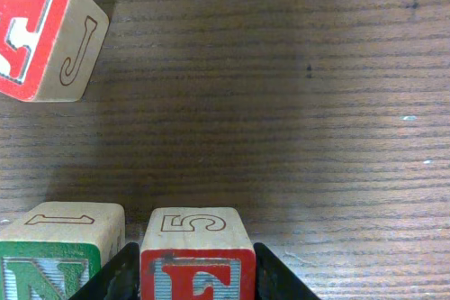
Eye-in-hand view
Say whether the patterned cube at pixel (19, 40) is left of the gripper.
Yep.
